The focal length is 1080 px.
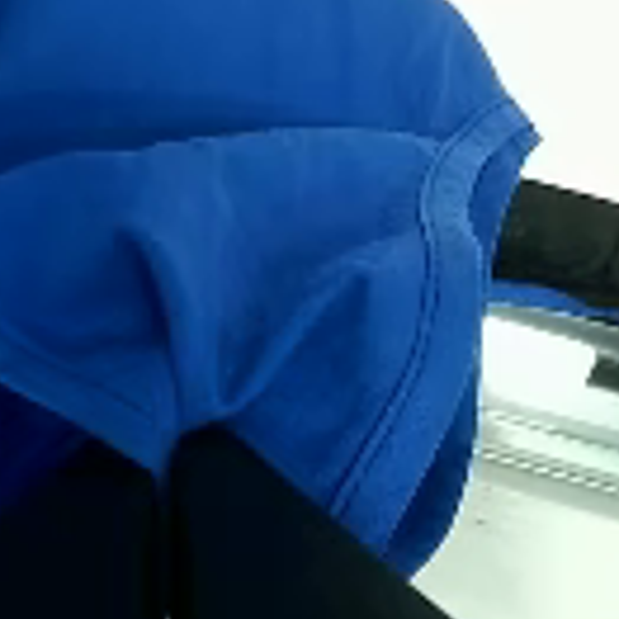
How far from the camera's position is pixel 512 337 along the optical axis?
1.214 ft

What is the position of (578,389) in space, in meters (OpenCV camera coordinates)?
(0.088, 0.027, 0.378)

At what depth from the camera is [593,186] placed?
338 millimetres

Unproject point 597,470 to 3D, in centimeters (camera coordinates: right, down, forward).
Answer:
(9.7, 5.5, 39.0)

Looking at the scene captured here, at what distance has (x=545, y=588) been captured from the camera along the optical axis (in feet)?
1.363

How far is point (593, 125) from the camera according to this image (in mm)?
328

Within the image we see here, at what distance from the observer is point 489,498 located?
398mm

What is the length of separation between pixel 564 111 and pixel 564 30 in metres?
0.024

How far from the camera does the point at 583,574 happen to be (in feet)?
1.346

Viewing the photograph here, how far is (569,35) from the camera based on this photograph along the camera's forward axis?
31.6 cm

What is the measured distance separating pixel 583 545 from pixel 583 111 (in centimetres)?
16.2

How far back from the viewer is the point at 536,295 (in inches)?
13.97

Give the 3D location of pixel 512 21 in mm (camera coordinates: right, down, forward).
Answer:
(56, -81, 314)

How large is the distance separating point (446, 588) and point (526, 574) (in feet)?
0.097

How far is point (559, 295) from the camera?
0.356 meters
